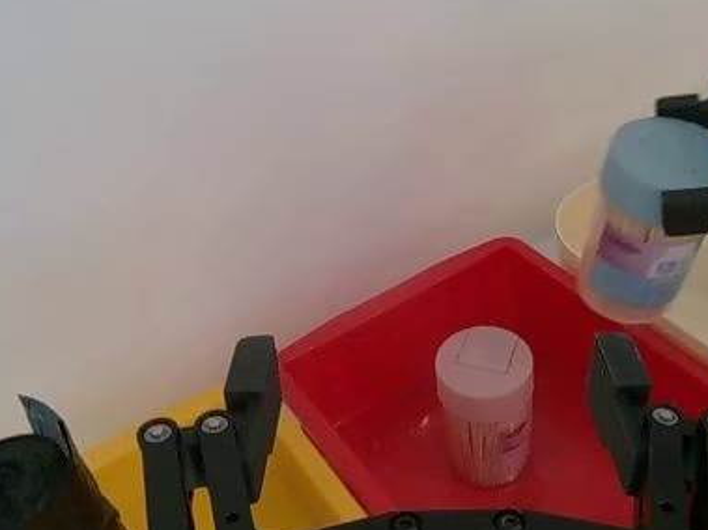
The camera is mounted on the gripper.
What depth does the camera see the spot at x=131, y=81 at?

The spot at x=131, y=81 sits about 36 cm away.

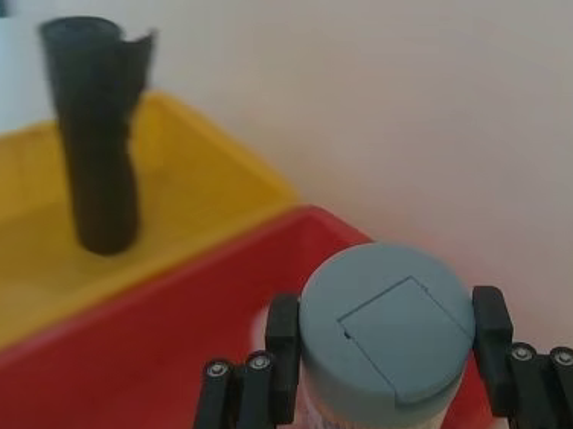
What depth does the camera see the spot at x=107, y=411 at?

The spot at x=107, y=411 sits about 36 cm away.

